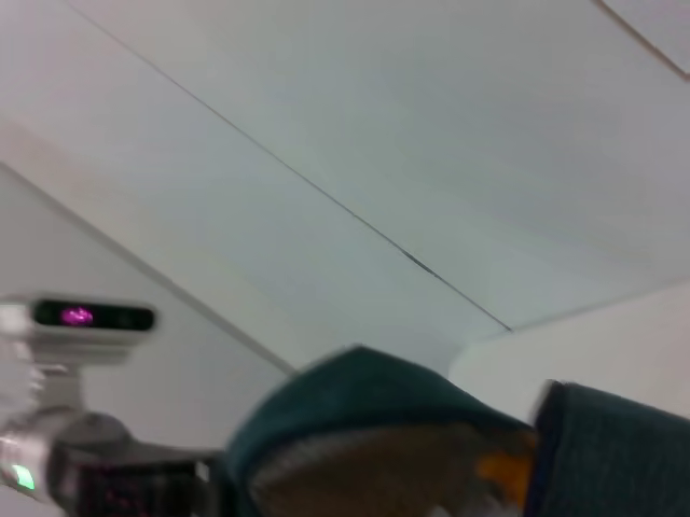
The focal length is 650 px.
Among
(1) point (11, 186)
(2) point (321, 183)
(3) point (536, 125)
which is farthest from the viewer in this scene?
(1) point (11, 186)

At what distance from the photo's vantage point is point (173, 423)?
1.134 m

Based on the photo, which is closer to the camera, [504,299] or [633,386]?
[633,386]

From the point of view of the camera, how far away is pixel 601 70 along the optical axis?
0.379m

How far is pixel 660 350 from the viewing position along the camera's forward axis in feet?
1.578

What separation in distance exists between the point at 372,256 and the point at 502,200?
8.00 inches

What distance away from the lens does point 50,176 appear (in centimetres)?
97.2

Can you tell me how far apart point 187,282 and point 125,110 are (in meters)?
0.467

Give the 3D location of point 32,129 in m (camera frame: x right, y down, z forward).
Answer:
(-0.411, -0.168, 0.850)

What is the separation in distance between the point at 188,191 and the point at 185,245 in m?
0.180

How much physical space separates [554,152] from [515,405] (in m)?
0.262

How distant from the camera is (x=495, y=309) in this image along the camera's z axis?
2.231 ft

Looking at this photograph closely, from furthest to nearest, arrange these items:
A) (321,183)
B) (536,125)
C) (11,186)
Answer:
(11,186), (321,183), (536,125)

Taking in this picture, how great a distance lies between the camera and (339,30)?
0.442 m

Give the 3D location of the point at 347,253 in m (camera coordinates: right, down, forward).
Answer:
(-0.005, -0.007, 0.713)

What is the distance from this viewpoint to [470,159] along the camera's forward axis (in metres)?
0.497

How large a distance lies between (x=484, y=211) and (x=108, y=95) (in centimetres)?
39.9

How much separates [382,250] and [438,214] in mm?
111

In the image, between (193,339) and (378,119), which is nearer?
(378,119)

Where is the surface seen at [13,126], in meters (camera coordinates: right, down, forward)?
(-0.450, -0.178, 0.876)

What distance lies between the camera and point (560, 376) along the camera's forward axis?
571mm

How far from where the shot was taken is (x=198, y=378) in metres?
1.163

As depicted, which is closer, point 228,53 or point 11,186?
point 228,53
